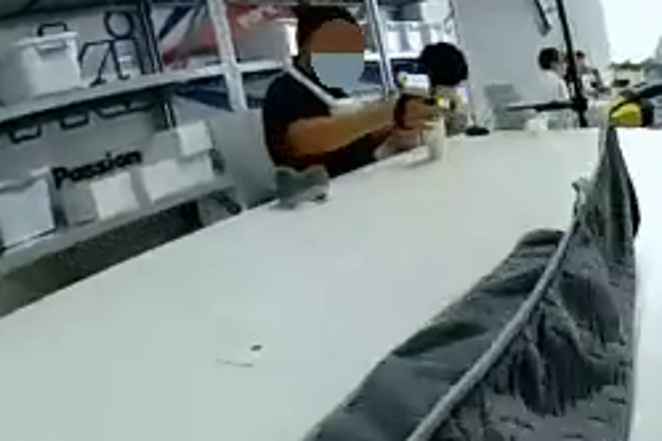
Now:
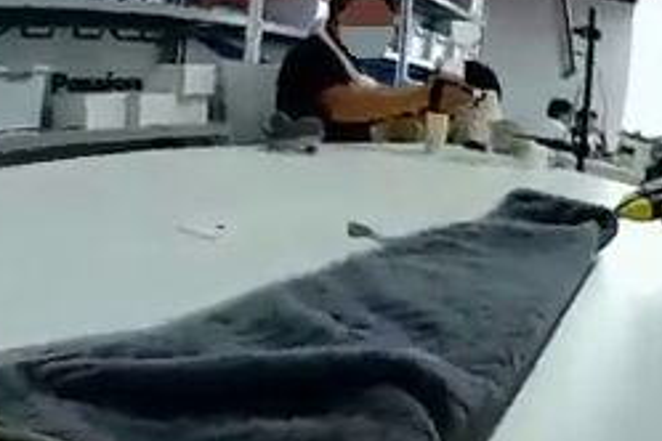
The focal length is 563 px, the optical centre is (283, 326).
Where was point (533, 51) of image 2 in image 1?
[504, 8]
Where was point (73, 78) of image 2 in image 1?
[73, 168]
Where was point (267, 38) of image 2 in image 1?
[247, 78]
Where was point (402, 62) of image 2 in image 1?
[384, 60]
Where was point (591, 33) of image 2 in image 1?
out of view
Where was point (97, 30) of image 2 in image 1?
[82, 116]
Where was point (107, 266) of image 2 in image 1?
[166, 422]
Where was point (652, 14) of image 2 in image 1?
out of view
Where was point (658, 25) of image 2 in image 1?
out of view
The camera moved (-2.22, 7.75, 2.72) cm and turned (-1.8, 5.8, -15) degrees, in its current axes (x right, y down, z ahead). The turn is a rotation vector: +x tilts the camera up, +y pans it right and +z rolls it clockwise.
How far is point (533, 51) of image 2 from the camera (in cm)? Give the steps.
In image 1: (504, 8)
Lens distortion: too large to triangulate
Depth by eye ≈ 531.7 cm
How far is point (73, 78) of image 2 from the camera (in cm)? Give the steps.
In image 1: (73, 168)
Lens distortion: too large to triangulate
Depth by eye ≈ 254.8 cm
